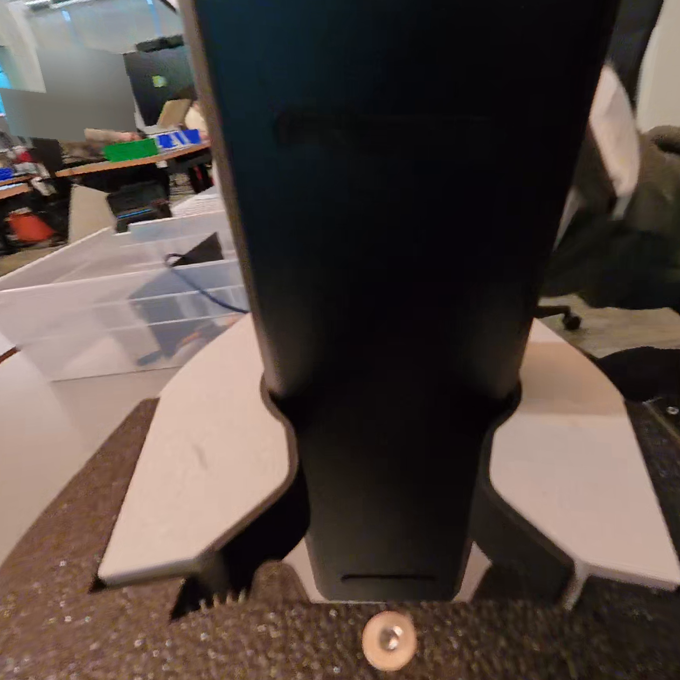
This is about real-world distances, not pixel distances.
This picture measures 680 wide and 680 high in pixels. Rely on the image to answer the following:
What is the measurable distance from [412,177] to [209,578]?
0.063 metres

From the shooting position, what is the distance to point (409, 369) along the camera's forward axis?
0.078 metres

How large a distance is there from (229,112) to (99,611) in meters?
0.065

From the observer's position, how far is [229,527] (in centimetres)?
6.7

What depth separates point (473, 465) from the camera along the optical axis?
0.091m

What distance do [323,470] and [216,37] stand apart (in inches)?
3.06

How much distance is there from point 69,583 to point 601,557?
0.239 ft

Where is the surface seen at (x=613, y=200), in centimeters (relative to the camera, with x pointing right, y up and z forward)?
(5.8, 2.9, 8.5)

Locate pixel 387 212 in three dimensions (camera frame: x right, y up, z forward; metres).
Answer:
(0.007, 0.018, 0.063)

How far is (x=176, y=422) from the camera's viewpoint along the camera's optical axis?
0.287 ft

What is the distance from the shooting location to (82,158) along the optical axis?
136.44 inches

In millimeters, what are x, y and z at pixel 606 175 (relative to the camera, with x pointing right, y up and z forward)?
(58, 35, 87)

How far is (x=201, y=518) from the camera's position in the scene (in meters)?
0.069

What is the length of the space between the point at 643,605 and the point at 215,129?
0.083m

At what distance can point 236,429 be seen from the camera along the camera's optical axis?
8.4 cm

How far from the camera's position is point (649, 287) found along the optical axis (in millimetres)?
289

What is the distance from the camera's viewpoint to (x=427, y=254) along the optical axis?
0.066 meters
